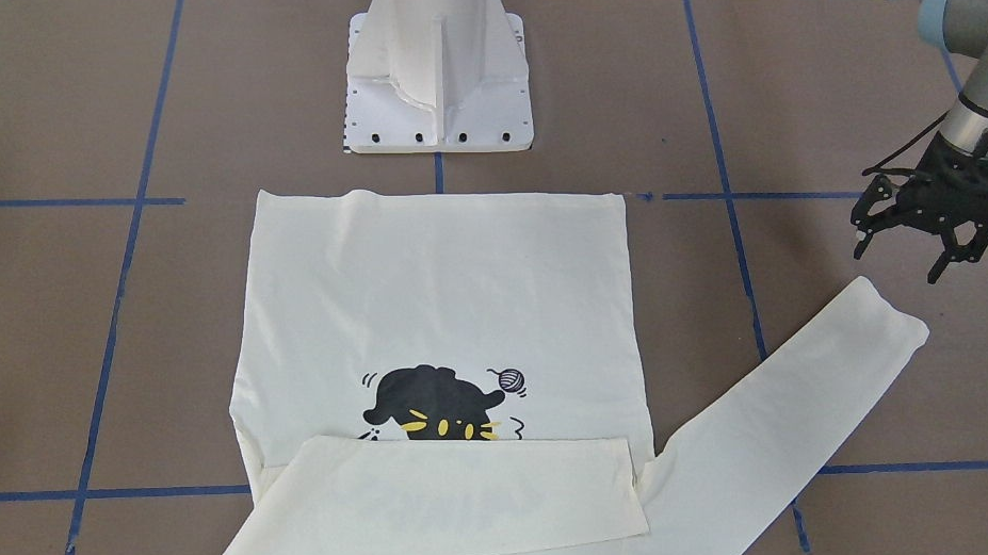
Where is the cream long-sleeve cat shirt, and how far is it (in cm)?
(474, 517), 80.6 cm
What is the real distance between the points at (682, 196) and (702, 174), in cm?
5.3
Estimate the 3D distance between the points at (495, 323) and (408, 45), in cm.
39.0
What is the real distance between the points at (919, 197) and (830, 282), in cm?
16.1
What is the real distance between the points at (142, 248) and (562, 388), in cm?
56.7
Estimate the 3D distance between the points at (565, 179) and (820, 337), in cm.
39.6
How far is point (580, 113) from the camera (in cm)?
107.4
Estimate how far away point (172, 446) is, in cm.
84.1
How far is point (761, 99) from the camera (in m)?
1.103
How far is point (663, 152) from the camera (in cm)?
105.6
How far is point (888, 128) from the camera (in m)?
1.085
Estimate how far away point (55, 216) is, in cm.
96.5
